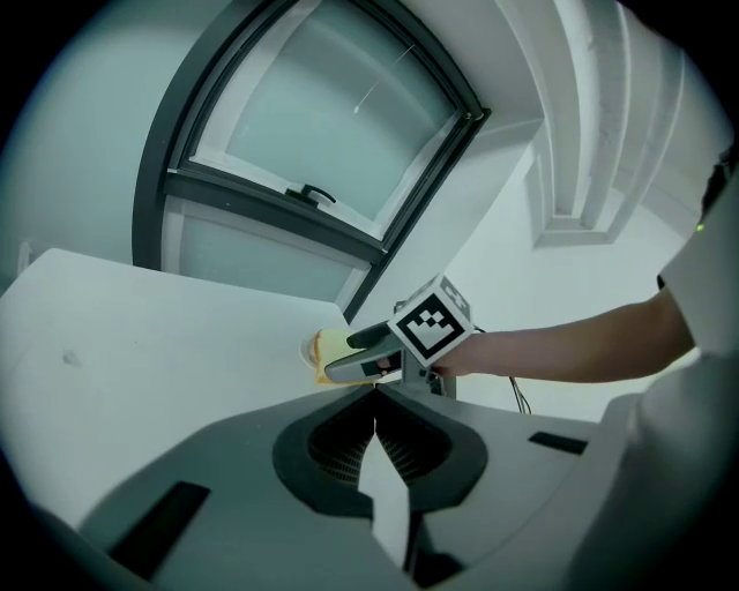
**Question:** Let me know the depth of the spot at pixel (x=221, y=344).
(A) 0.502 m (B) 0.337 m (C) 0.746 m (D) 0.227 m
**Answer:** D

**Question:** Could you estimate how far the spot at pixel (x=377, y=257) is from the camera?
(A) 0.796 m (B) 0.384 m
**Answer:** A

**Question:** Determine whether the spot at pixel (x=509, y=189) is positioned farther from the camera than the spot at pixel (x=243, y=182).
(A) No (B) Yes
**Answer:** B

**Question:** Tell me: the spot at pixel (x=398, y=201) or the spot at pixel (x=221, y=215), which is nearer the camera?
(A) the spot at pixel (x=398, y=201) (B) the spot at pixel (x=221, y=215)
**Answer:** B

